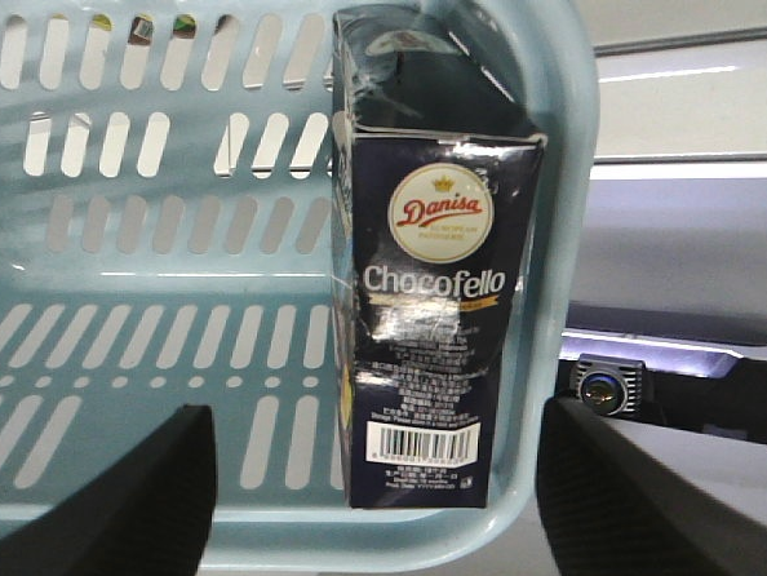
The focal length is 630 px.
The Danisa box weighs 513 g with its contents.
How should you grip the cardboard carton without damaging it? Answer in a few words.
Gently, by its sides, without crushing it.
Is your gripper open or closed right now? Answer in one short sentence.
My gripper is open.
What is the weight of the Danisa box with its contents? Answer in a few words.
513 g
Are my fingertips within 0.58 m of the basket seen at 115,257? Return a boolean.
True
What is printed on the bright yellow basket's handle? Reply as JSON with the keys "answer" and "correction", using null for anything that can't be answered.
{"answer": null, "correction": "The basket is light blue, not bright yellow, and no printed handle is visible."}
